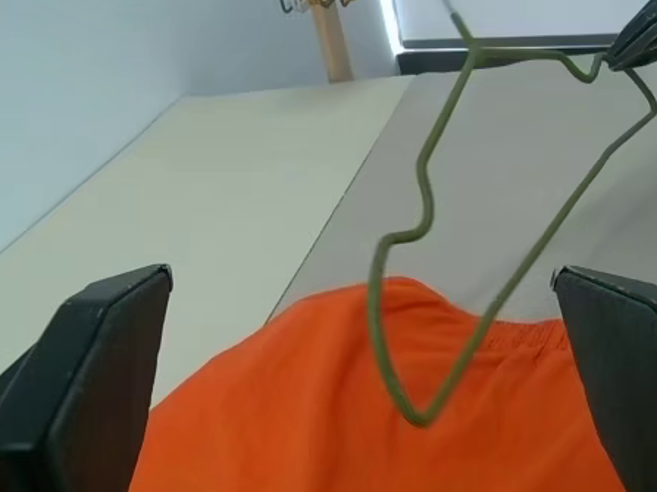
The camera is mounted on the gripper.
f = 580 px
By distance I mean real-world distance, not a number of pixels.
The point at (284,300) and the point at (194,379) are eleven centimetres apart.
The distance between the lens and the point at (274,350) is thirty-eight centimetres.
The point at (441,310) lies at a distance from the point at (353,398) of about ten centimetres.
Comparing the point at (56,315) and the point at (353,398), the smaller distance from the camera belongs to the point at (56,315).
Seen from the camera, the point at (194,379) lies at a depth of thirty-nine centimetres.
